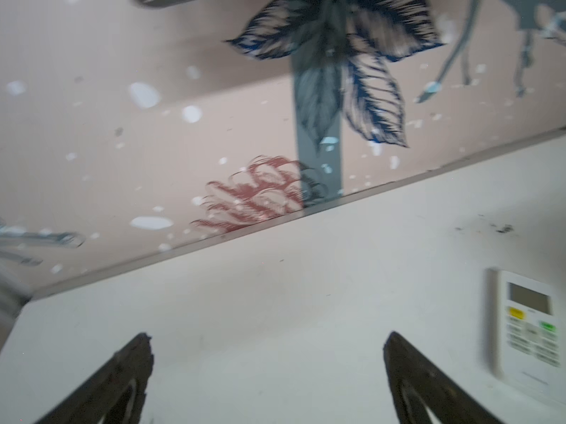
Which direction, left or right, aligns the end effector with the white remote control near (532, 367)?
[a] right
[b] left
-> a
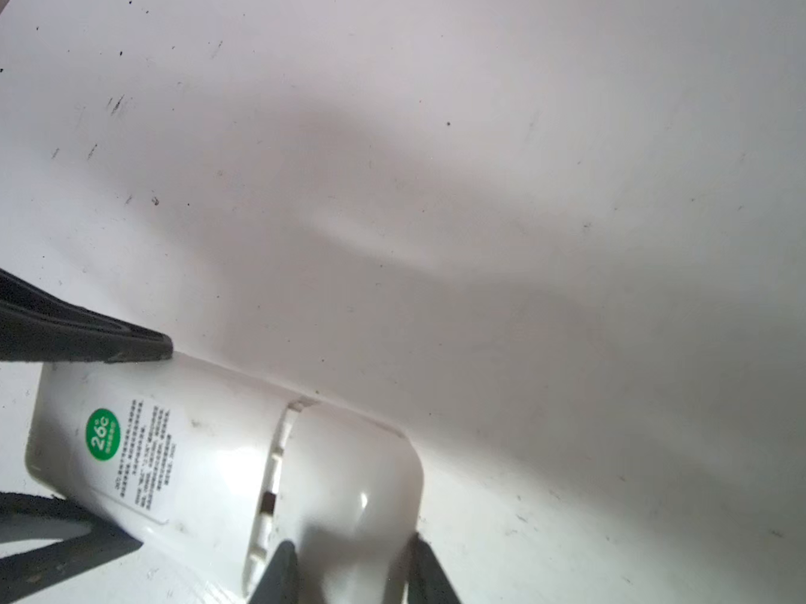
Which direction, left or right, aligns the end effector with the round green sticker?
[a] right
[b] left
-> b
